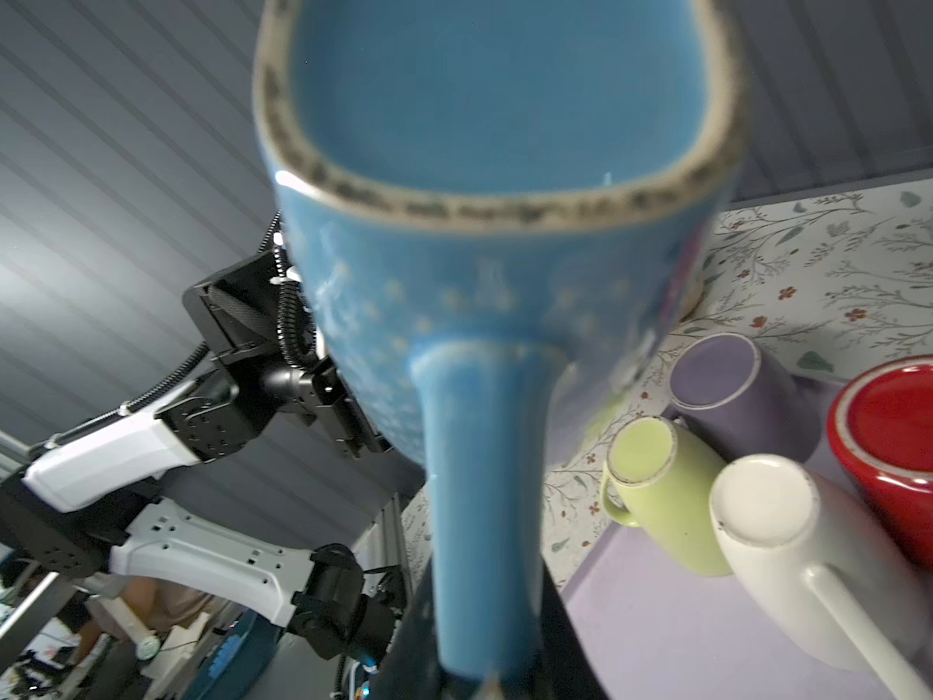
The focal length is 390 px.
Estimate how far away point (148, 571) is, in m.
0.428
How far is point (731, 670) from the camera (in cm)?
25.6
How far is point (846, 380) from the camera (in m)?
0.320
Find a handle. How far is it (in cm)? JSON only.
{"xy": [876, 647], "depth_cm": 17.5}
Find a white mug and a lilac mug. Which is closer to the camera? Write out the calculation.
White mug: pixel (821, 570), depth: about 18.5 cm
Lilac mug: pixel (740, 402), depth: about 28.1 cm
Comparison: 18.5 < 28.1
Closer: white mug
